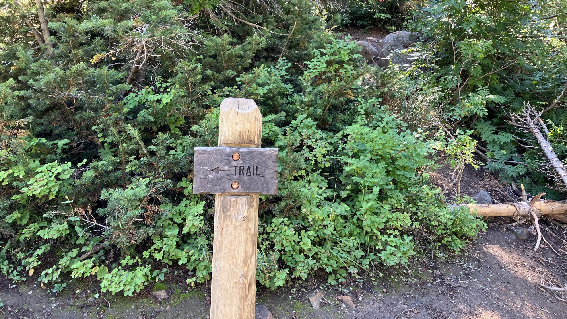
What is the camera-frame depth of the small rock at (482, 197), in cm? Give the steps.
Edge pixels: (472, 197), (490, 197)
True size across the line of sight ≈ 28.9 cm
Size in pixels = 490 - 472 = 18 px
Focal length ≈ 310 px
Depth = focal length · true size / size in pixels = 310 · 28.9 / 18 = 497.7 cm
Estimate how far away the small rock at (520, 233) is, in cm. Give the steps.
Edge pixels: (514, 233), (529, 233)
True size across the line of sight ≈ 21.7 cm
Size in pixels = 529 - 514 = 15 px
Depth = focal length · true size / size in pixels = 310 · 21.7 / 15 = 448.5 cm
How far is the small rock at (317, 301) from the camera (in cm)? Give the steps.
Edge pixels: (310, 301), (324, 294)
True size across the line of sight ≈ 15.2 cm
Size in pixels = √((324 - 310)² + (301 - 294)²) = 16 px
Depth = focal length · true size / size in pixels = 310 · 15.2 / 16 = 294.5 cm
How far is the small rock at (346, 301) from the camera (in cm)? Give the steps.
Edge pixels: (335, 295), (354, 308)
True size across the line of sight ≈ 22.1 cm
Size in pixels = √((354 - 335)² + (308 - 295)²) = 23 px
Depth = focal length · true size / size in pixels = 310 · 22.1 / 23 = 297.9 cm
